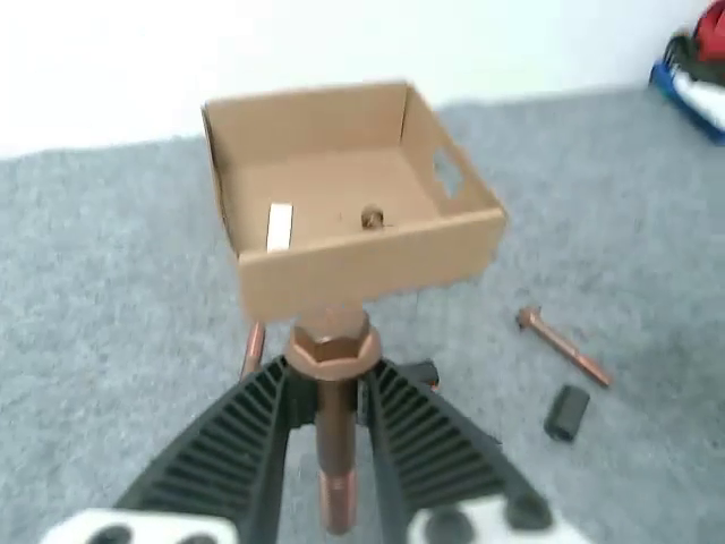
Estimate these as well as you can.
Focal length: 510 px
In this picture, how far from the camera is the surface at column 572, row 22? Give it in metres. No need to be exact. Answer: 0.56 metres
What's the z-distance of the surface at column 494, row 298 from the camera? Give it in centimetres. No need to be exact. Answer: 40 centimetres
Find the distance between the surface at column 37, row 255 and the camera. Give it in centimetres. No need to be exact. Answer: 39 centimetres
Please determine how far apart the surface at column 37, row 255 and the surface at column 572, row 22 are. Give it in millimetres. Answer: 569 millimetres
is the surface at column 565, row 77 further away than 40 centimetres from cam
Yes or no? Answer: Yes
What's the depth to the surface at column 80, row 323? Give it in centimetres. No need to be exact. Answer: 35 centimetres
